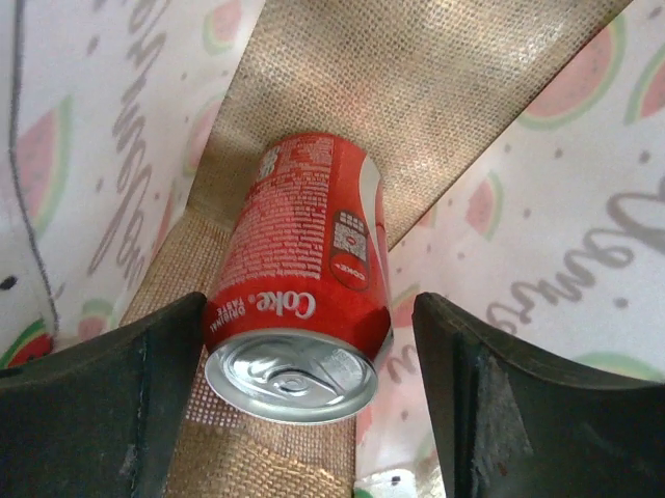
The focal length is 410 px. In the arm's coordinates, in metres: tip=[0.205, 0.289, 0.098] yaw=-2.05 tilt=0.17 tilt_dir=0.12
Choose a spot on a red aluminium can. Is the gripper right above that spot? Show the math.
Red aluminium can: pixel (302, 260)
Going straight down, the gripper lands at: (311, 298)
Gap right in the image ≈ -0.002 m
Gap up in the image ≈ 0.025 m
Image right, in the arm's axes = (cos(yaw), sin(yaw)) = (cos(-2.05), sin(-2.05)) = (-0.461, -0.887)
Image up, in the arm's axes = (-sin(yaw), cos(yaw)) = (0.887, -0.461)
Move = gap right × image right + gap up × image up = -0.002 × (-0.461, -0.887) + 0.025 × (0.887, -0.461) = (0.023, -0.010) m
New position = tip + move = (0.205, 0.289) + (0.023, -0.010) = (0.228, 0.279) m
Length of the move = √(0.023² + (-0.010)²) = 0.025 m
Lined up (within 0.02 m)? 0.025 ≥ 0.02, so no
